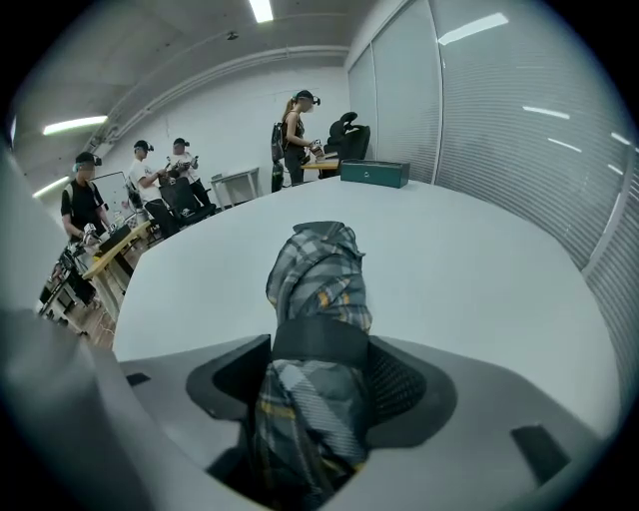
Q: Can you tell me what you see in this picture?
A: A gripper holds a bundled plaid fabric item over a white table, with a dark green box at the table's far side and several people wearing headgear working in the room behind.
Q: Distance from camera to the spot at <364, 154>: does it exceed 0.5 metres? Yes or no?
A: Yes.
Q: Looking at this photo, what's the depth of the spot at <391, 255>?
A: 0.187 metres.
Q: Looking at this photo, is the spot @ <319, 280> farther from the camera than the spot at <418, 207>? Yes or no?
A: No.
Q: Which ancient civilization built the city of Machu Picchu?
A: The Inca
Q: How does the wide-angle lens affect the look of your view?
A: The view is strongly curved by fisheye distortion, with dark rounded corners.
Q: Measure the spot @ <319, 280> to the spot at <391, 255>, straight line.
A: 0.133 metres.
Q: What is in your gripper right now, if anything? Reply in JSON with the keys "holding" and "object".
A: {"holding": true, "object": "bundled grey plaid fabric item with yellow lines"}
